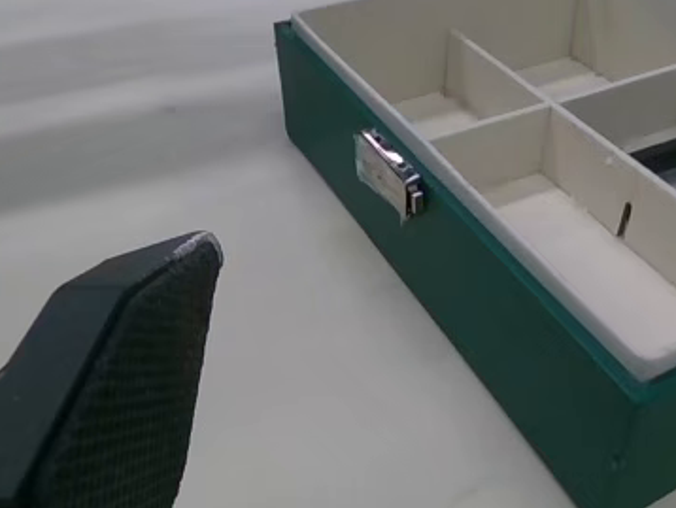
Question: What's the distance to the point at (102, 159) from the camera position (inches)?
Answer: About 13.8 in from the camera.

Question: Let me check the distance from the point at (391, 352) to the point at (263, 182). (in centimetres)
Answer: roughly 11.4 cm

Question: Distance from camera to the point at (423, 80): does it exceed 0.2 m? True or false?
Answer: true

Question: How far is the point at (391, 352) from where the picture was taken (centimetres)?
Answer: Close to 25.0 cm.

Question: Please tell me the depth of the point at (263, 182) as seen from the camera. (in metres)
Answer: It's about 0.329 m away.

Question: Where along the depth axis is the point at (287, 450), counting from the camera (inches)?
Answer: Somewhere near 8.8 in.

